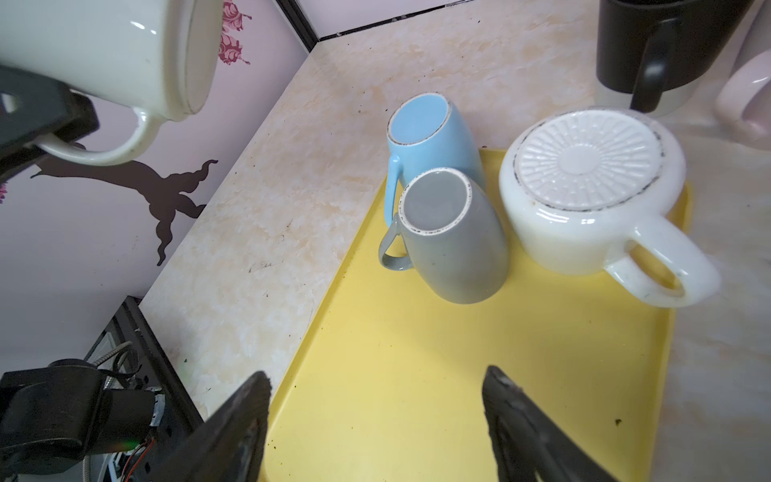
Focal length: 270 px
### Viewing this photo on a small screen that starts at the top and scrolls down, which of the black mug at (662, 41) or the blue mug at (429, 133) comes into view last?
the blue mug

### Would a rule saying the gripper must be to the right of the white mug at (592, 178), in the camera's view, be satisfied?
no

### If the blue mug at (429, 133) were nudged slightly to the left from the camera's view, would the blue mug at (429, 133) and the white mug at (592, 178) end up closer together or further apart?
further apart

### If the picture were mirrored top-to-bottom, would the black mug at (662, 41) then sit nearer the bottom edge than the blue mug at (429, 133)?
yes

